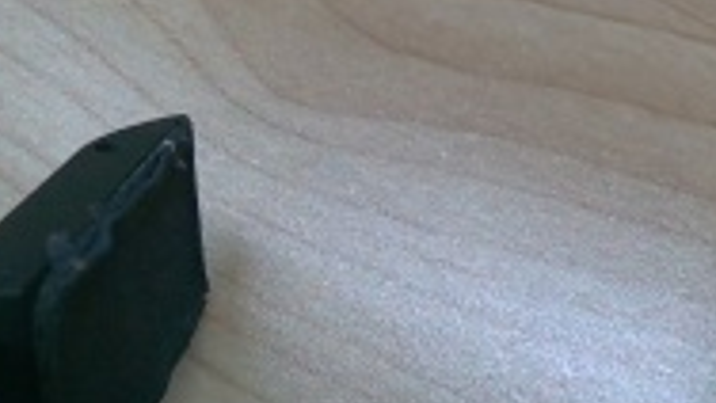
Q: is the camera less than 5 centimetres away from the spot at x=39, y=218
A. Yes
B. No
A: B
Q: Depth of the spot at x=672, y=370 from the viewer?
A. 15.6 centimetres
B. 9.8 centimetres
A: B
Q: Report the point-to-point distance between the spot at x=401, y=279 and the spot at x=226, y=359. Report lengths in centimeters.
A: 2.3 centimetres
